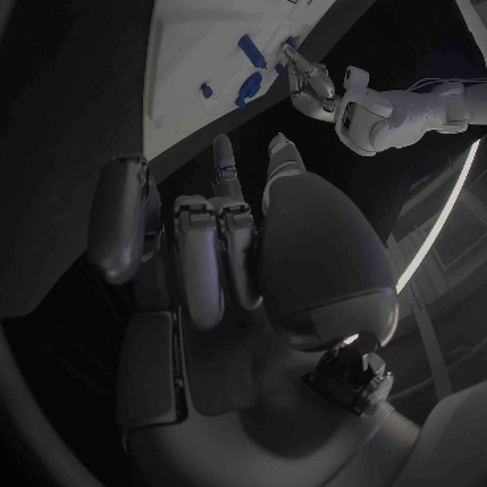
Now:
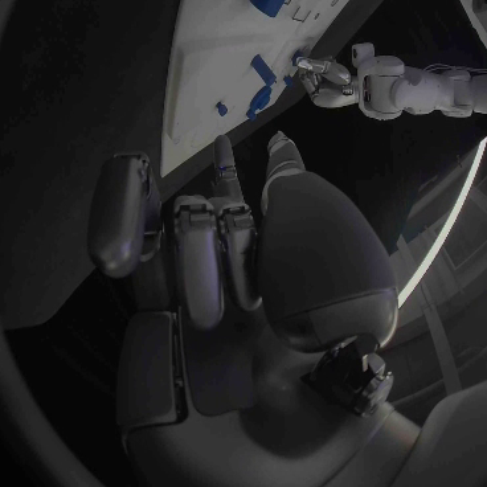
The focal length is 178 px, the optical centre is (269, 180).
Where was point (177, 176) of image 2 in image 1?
[162, 163]
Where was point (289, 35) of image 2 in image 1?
[280, 17]
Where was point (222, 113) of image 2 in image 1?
[207, 95]
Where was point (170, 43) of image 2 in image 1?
[150, 13]
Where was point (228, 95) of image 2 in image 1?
[213, 77]
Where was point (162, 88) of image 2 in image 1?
[141, 62]
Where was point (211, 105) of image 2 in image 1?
[195, 86]
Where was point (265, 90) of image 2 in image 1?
[255, 77]
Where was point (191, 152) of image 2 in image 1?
[175, 138]
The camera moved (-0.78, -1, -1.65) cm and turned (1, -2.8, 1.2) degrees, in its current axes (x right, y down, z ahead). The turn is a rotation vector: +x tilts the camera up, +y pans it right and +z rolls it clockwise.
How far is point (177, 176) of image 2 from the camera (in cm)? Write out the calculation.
Match in image 1: (162, 163)
Lens distortion: too large to triangulate
Depth by eye ≈ 36.8 cm
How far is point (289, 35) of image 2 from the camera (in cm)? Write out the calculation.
Match in image 1: (280, 17)
Lens distortion: too large to triangulate
Depth by eye ≈ 26.3 cm
